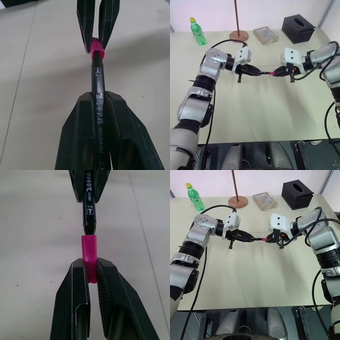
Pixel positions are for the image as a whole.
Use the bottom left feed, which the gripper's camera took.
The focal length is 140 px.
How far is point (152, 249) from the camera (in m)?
0.28
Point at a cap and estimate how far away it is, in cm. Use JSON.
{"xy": [89, 255], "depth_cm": 9.5}
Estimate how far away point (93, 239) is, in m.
0.10
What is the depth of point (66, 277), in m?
0.08
